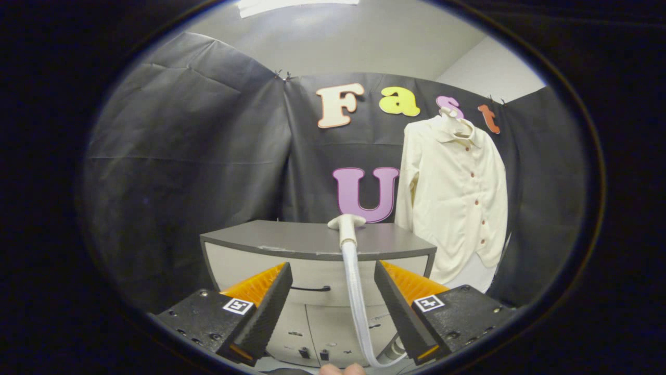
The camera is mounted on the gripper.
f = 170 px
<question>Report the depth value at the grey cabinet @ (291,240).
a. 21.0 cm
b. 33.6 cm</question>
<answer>b</answer>
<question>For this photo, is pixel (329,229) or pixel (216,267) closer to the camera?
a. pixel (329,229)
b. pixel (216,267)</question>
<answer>b</answer>
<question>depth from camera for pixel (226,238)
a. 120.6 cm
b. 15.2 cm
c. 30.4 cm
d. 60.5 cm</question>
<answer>c</answer>
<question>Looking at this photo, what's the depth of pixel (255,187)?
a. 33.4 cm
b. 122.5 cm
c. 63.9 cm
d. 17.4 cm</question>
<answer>c</answer>
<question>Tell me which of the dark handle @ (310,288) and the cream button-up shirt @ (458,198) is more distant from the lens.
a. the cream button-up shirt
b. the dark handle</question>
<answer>a</answer>
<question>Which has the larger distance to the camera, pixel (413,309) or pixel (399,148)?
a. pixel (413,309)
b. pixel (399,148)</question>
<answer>b</answer>
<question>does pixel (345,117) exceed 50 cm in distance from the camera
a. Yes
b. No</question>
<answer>a</answer>
